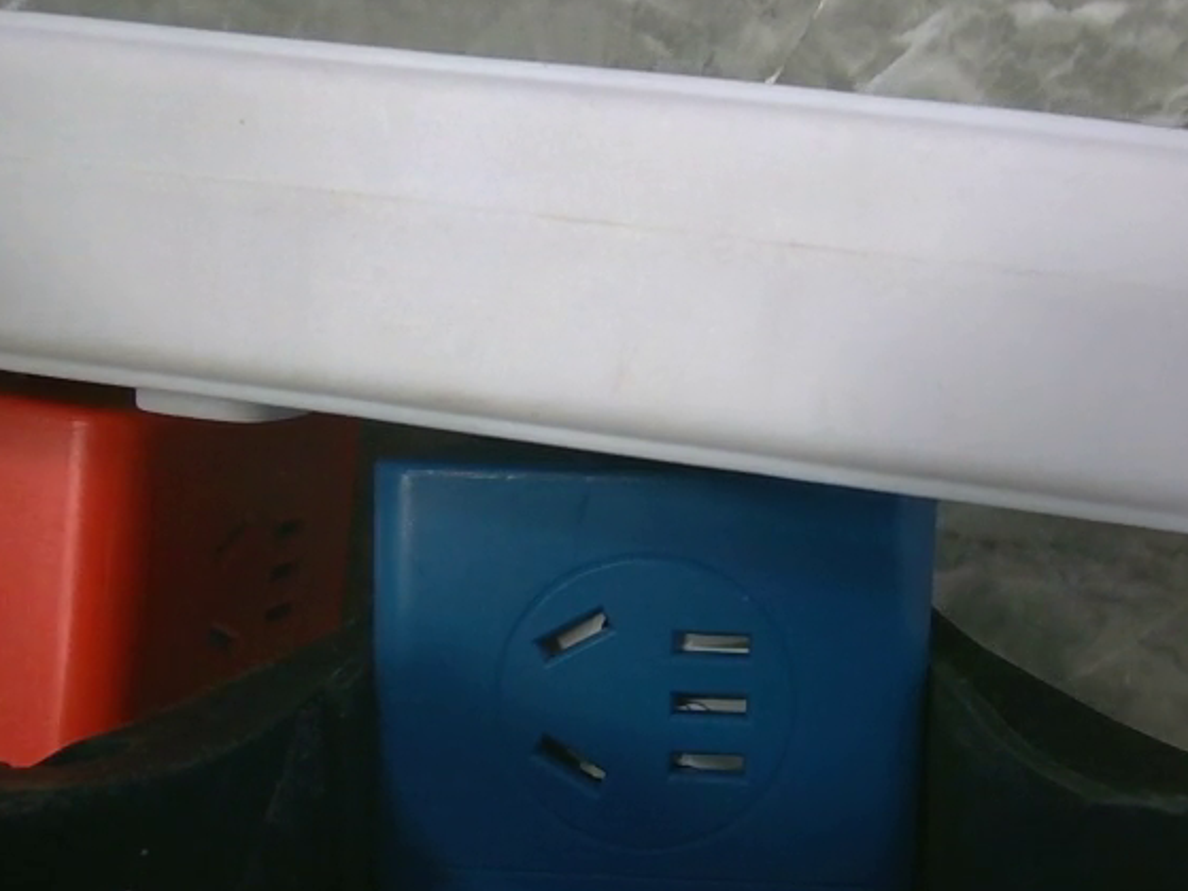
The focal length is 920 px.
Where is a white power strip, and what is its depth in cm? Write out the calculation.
Position in the image: (965, 305)
Edges: (560, 444), (602, 70)
Apparent size = sqrt((602 - 560)^2 + (444 - 70)^2) = 376 px
True size: about 3.3 cm
Depth = focal length * true size / apparent size = 920 * 3.3 / 376 = 8.1 cm
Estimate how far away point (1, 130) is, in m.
0.086
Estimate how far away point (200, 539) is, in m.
0.120
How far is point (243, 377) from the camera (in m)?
0.086
